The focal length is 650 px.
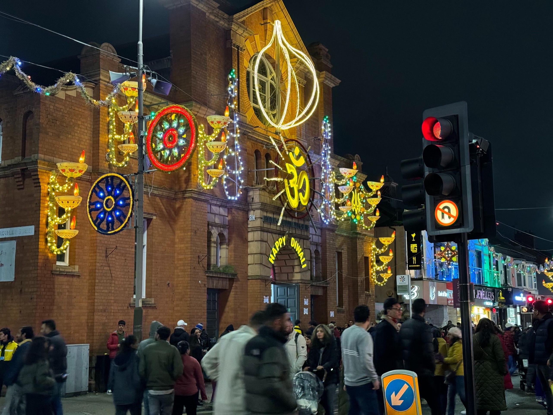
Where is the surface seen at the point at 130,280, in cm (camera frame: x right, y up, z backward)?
(-493, -246, -2198)

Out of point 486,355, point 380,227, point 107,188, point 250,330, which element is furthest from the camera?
point 380,227

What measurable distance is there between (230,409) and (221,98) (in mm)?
21783

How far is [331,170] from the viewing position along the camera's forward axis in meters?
34.0

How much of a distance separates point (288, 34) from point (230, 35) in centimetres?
591

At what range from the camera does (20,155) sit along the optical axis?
2026cm

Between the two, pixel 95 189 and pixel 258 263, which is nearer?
pixel 95 189

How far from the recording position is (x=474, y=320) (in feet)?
172

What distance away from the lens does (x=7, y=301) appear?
19764 mm

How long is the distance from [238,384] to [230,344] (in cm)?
42

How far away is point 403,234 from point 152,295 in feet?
80.5

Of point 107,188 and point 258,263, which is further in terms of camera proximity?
point 258,263

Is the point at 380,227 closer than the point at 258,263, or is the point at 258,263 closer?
the point at 258,263

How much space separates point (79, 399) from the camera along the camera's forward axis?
18.1 m

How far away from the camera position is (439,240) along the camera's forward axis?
6.66 m

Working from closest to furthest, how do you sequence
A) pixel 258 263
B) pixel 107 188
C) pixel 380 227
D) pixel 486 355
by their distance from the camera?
1. pixel 486 355
2. pixel 107 188
3. pixel 258 263
4. pixel 380 227

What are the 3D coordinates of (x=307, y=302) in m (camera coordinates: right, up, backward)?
(1.44, -4.36, -30.03)

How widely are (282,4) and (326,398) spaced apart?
24163 millimetres

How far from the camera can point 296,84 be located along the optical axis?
29.1m

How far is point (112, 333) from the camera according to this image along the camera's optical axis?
19937 mm

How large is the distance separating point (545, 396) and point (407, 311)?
2960 centimetres

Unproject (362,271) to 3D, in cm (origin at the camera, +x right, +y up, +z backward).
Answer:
(484, -360, -3672)

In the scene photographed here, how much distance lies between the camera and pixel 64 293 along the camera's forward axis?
20.0m
